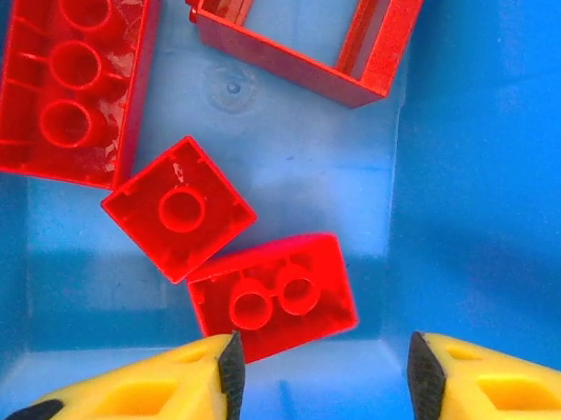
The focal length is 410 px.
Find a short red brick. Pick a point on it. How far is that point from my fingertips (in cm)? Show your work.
Where the fingertips would meet: at (325, 355), depth ≈ 9.3 cm
Short red brick: at (273, 298), depth ≈ 12.9 cm
Ahead = object depth − fingertip depth = 12.9 − 9.3 = 3.6 cm
Right of the fingertips ≈ -1.6 cm
Down from the fingertips ≈ -0.4 cm
Total distance = √(ahead² + right² + down²) = √(3.6² + (-1.6)² + (-0.4)²) = 4.0 cm
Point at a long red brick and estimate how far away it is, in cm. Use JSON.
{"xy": [73, 63], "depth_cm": 11.2}
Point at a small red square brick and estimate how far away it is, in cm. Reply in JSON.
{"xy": [178, 210], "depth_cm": 12.0}
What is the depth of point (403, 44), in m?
0.121
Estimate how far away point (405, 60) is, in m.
0.155
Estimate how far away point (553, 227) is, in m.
0.089
